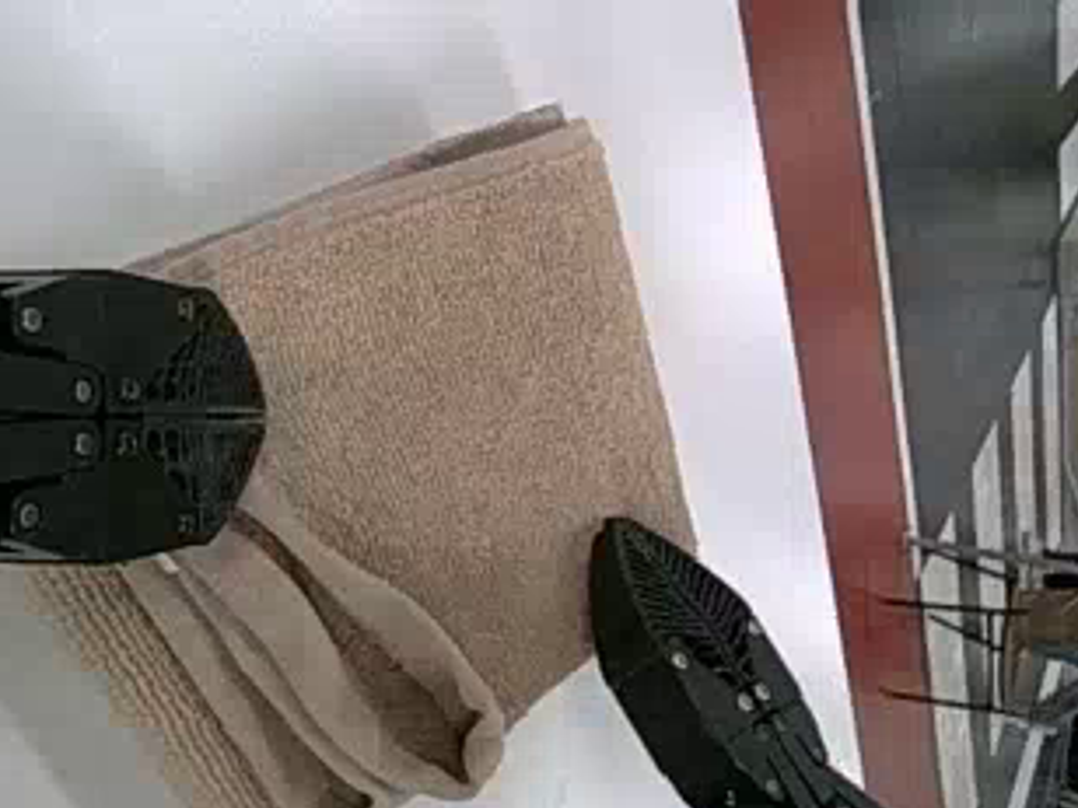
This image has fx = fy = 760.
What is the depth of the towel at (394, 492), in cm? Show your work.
Actual size: about 19.1 cm
Edge pixels: (61, 626), (655, 389)
Size in pixels = sqrt((655 - 61)^2 + (626 - 389)^2) = 640 px
Depth = focal length * actual size / size in pixels = 760 * 19.1 / 640 = 22.7 cm
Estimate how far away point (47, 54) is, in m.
0.181
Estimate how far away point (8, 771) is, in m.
0.185
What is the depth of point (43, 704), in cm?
18.9
